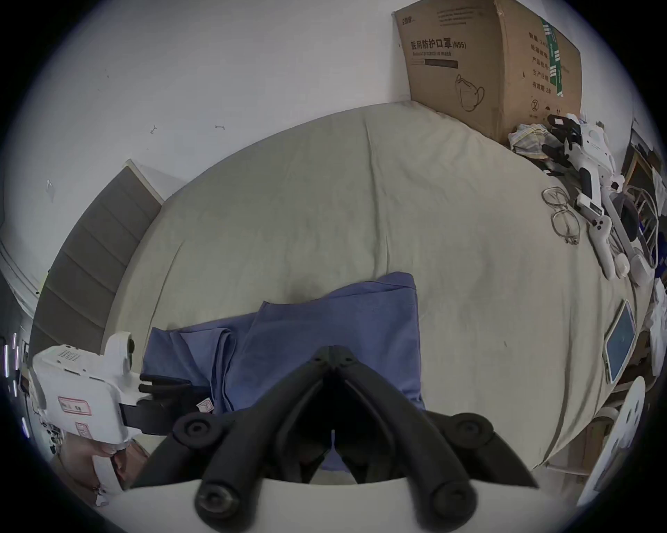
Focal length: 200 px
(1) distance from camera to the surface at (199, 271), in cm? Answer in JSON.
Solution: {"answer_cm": 33.2}
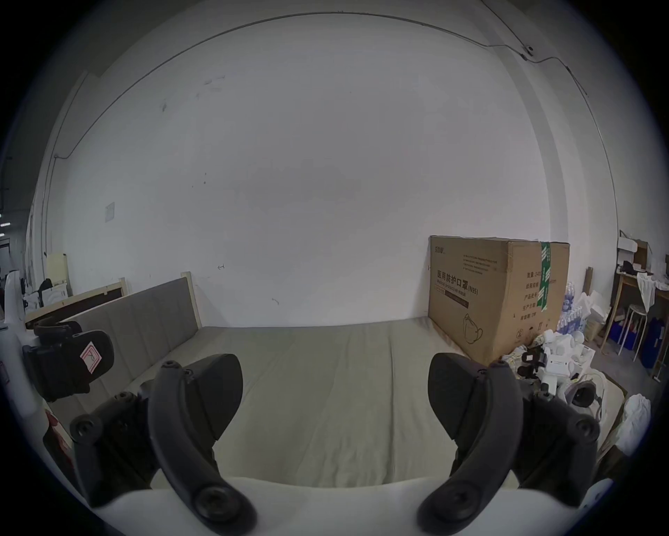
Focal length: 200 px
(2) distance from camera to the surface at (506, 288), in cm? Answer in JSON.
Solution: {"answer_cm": 49.5}
